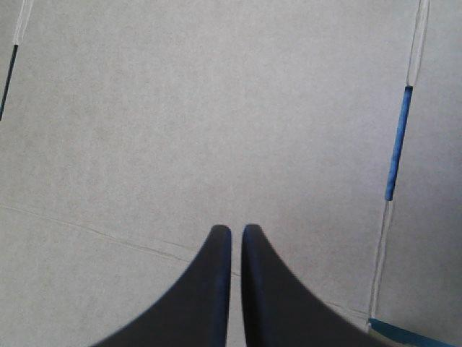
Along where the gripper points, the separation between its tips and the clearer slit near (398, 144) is 7.9 centimetres.
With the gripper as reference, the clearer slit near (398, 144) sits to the right.
